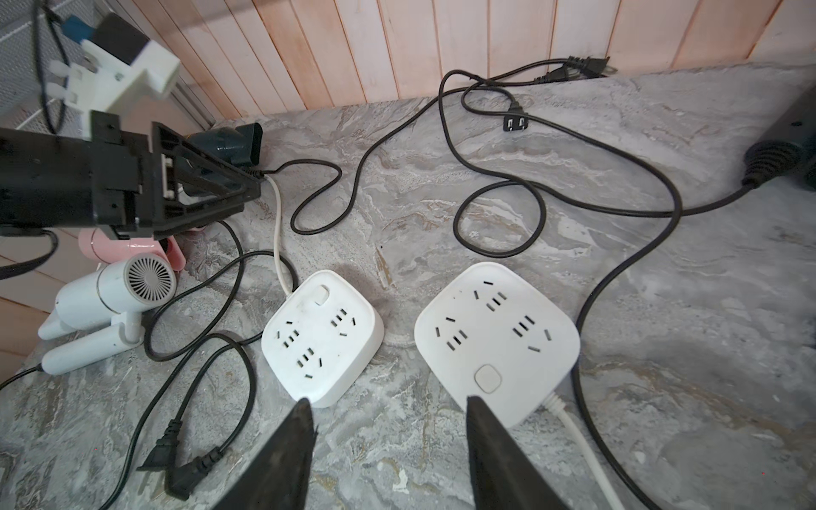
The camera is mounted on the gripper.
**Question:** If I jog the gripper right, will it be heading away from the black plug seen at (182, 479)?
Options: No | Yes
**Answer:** Yes

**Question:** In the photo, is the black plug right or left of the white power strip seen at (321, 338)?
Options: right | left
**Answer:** left

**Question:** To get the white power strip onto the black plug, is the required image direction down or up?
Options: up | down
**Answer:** down

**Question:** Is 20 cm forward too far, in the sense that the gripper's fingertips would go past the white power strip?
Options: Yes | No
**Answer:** Yes

